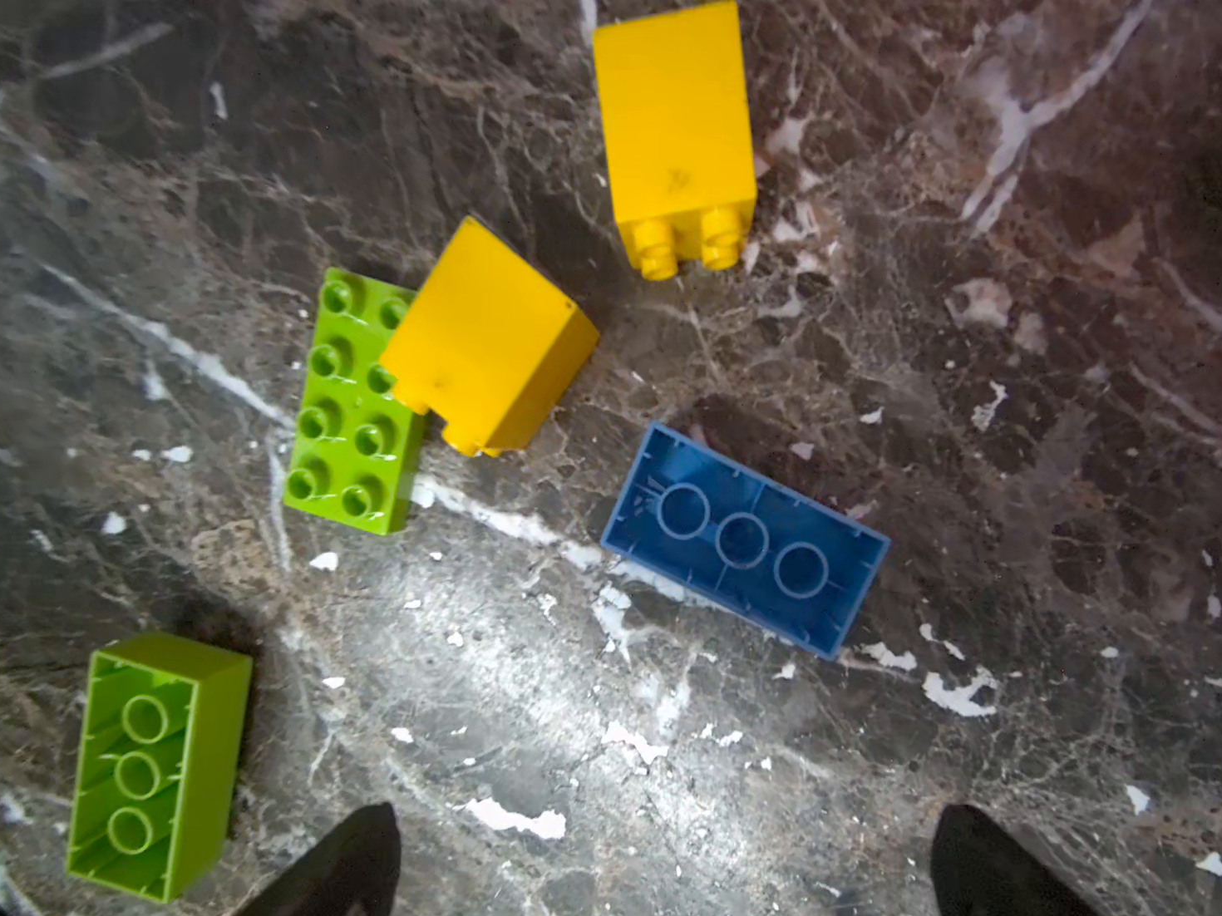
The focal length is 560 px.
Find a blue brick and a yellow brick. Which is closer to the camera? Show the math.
Blue brick: pixel (708, 521), depth ≈ 14.5 cm
Yellow brick: pixel (670, 64), depth ≈ 12.0 cm
Comparison: 12.0 < 14.5
Answer: yellow brick
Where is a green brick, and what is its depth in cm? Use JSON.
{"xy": [165, 687], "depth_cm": 16.0}
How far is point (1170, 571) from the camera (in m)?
0.152
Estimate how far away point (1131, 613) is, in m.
0.154
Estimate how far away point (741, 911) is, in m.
0.170
